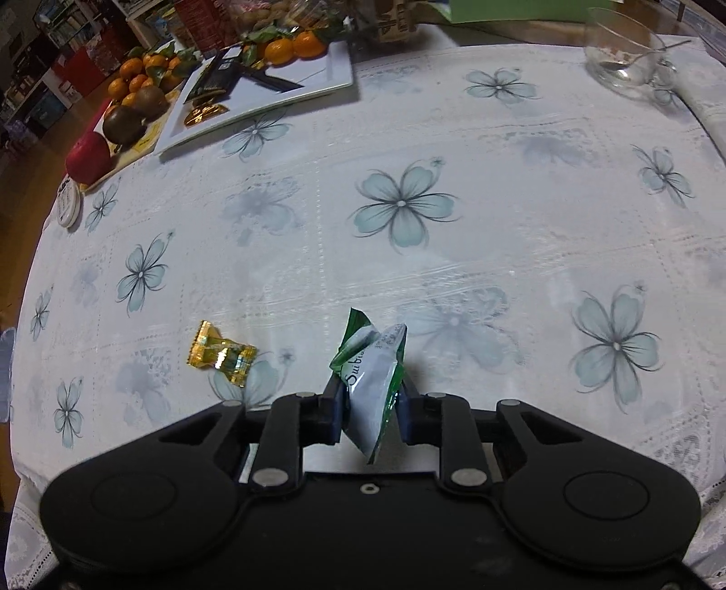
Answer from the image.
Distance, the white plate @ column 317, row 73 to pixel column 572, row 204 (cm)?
About 30.1 centimeters.
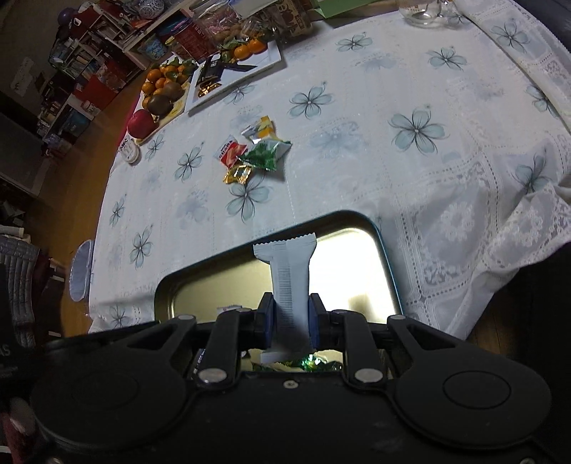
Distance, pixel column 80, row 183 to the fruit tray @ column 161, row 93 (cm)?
About 175.5 centimeters.
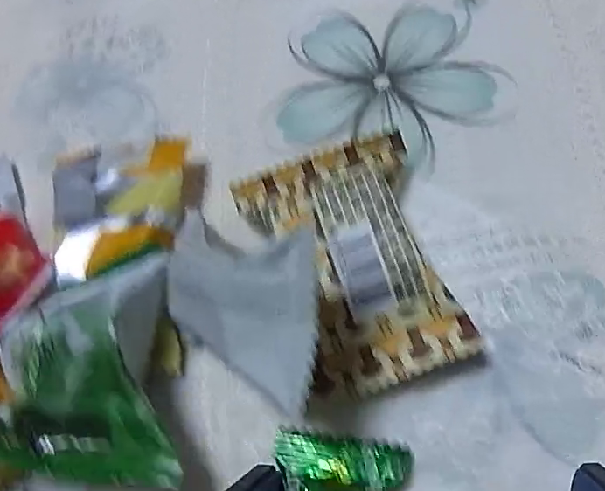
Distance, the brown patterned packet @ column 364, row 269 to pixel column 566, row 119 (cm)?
About 8.4 centimeters.
